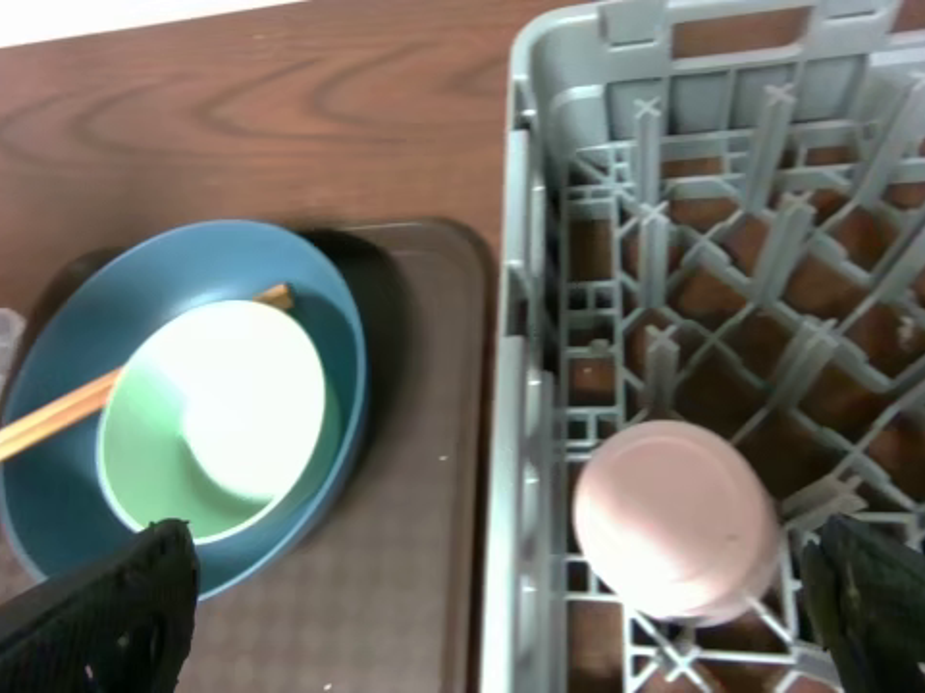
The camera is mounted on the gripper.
> Would the pink cup survive a crop that discards the left half of the image?
Yes
> After a left-right mirror of this image, would the pink cup sit in the right or left half?
Left
